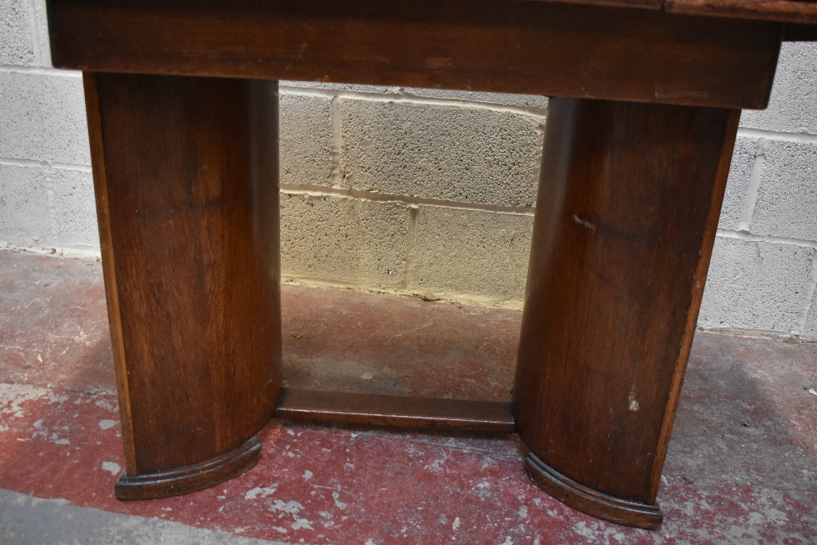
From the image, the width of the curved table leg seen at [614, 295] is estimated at 26 cm.
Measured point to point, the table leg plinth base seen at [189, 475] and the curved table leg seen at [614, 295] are 71 cm apart.
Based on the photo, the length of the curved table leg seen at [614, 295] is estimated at 61 cm.
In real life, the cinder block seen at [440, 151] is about 42 cm long.
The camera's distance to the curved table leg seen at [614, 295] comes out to 151 cm.
